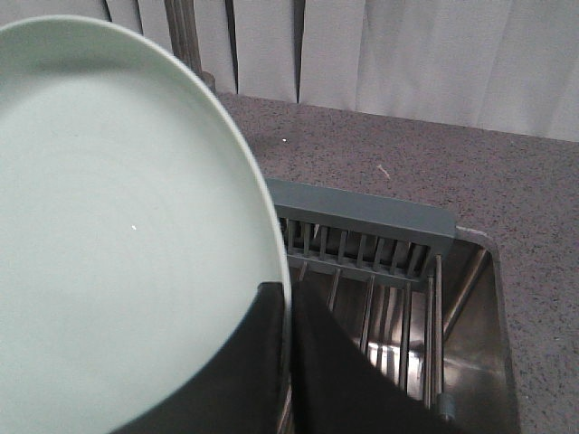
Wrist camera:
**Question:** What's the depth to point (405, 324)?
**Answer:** Roughly 41.2 centimeters.

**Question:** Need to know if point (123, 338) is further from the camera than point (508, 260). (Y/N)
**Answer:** N.

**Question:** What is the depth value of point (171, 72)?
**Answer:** Roughly 14.1 centimeters.

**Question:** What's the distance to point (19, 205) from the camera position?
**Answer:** Roughly 16.8 centimeters.

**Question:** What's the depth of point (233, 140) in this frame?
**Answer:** Roughly 13.6 centimeters.

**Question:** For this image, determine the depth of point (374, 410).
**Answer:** Roughly 6.3 centimeters.

